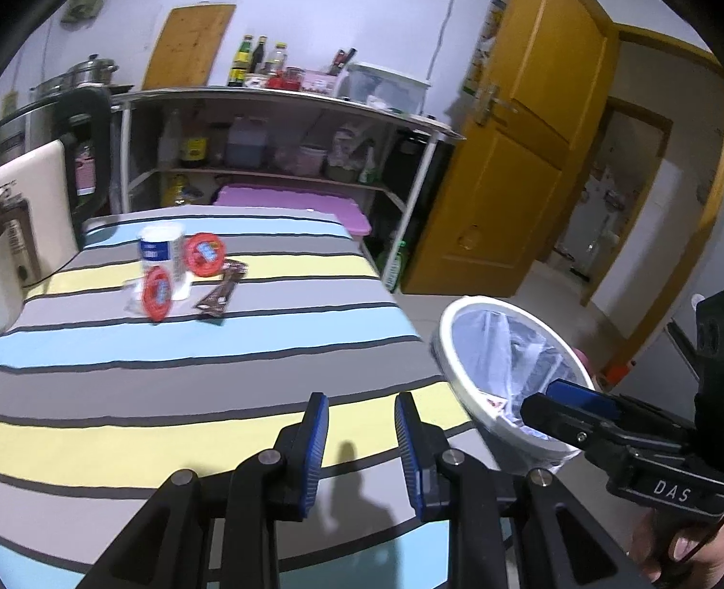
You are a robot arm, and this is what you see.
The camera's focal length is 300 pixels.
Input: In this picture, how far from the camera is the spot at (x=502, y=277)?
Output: 1.496 metres.
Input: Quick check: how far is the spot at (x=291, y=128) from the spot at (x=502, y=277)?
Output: 1.298 metres.
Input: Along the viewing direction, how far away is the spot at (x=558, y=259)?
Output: 2.630 metres.
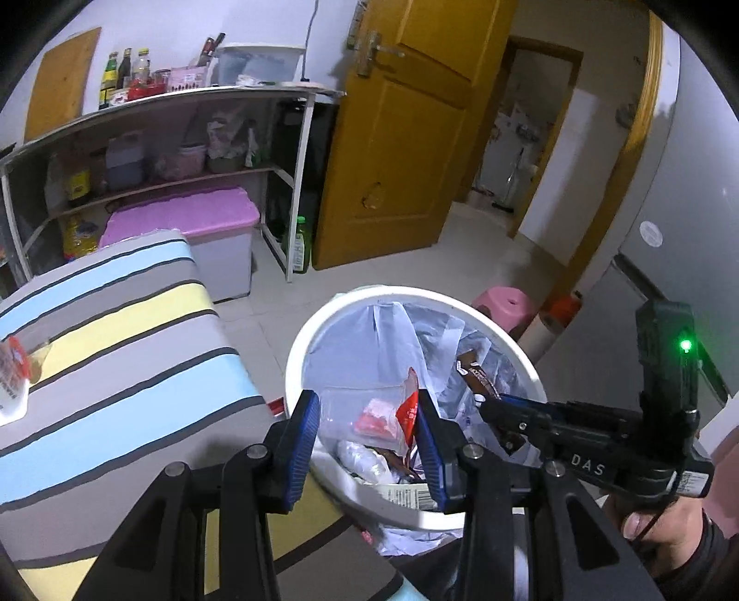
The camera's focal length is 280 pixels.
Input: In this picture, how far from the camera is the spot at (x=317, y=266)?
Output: 1.167 metres.
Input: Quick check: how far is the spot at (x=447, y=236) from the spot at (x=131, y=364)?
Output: 1.897 metres.
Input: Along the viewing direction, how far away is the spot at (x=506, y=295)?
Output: 1.084 metres.
